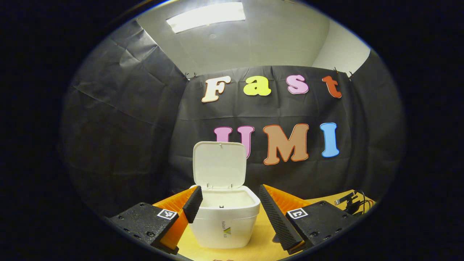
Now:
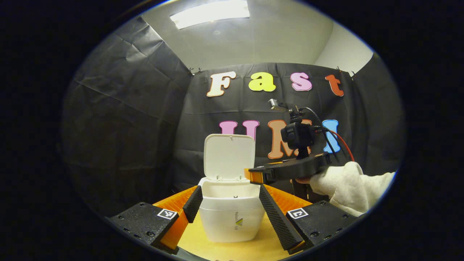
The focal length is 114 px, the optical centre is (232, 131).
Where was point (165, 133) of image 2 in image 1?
[159, 139]
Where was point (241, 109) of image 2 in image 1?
[235, 114]
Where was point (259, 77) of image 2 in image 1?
[254, 80]
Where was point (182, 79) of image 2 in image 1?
[177, 84]
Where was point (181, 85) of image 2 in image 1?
[176, 90]
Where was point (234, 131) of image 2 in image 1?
[228, 137]
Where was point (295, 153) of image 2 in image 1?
[293, 159]
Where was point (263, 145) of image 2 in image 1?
[259, 151]
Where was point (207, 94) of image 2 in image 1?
[202, 99]
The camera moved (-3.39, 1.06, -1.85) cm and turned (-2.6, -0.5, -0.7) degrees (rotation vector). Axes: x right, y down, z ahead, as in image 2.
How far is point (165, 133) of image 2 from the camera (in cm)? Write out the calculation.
Match in image 1: (159, 139)
Lens distortion: too large to triangulate
Depth ≈ 79.1 cm
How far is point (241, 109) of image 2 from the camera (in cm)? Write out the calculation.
Match in image 1: (235, 114)
Lens distortion: small
Without the rotation = (235, 114) rotated by (2.6, 0.5, 0.7) degrees = (236, 109)
Parallax in x = 236 - 241 = -5 px, too small to triangulate
Depth ≈ 90.3 cm
